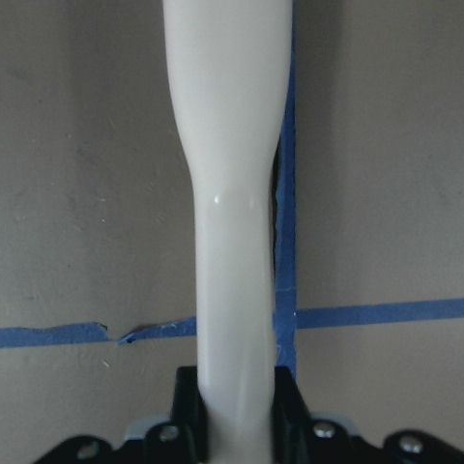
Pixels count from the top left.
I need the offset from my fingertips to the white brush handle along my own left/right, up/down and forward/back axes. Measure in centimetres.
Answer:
0.3 centimetres left, 11.9 centimetres up and 0.9 centimetres back.
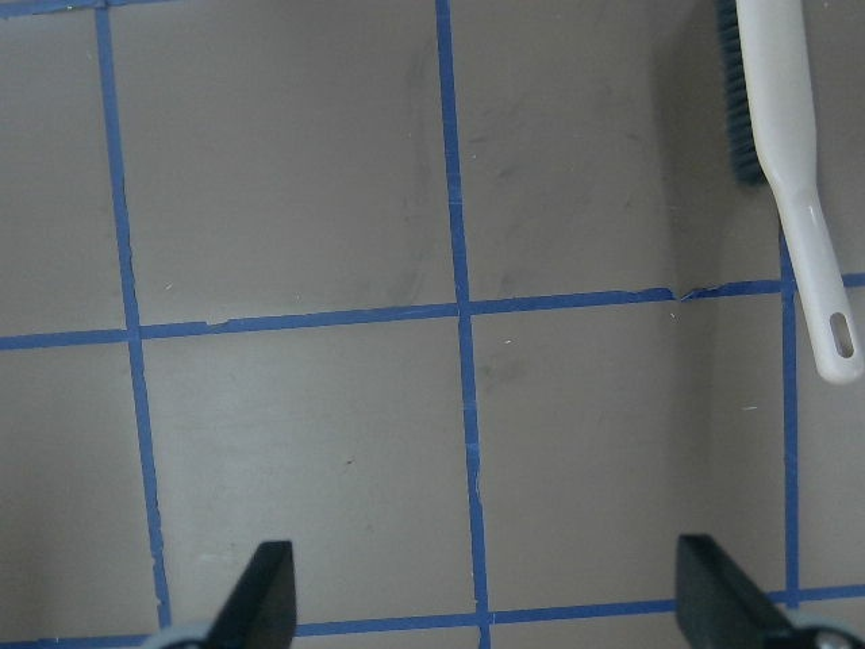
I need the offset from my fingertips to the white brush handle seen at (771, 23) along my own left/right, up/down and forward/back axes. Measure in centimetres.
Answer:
19.8 centimetres right, 22.5 centimetres up and 25.1 centimetres forward.
